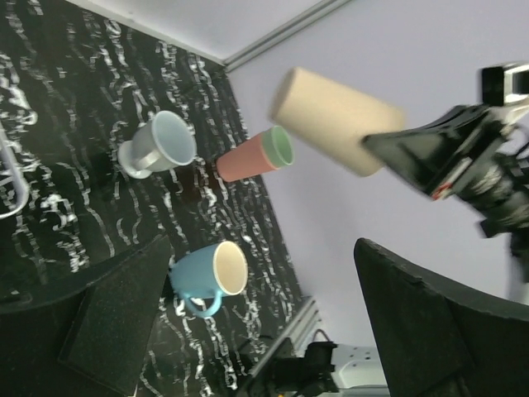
Operator: If a cloth is pulled across the picture starting from the right edge, which gets covered first: the tan cup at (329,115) or the pale blue mug? Format: JSON
Robot: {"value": "the tan cup"}
Operator: Looking from the camera, on which side of the tan cup would you find the pale blue mug, left or right? Format: JSON
Robot: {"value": "left"}
